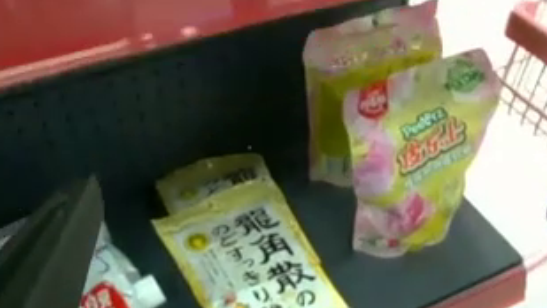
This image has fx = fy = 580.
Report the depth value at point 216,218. roughly 61.8 cm
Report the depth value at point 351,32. roughly 60.3 cm
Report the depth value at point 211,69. roughly 63.7 cm
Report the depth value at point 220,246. roughly 58.8 cm
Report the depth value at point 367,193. roughly 56.7 cm
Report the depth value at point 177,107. roughly 64.7 cm
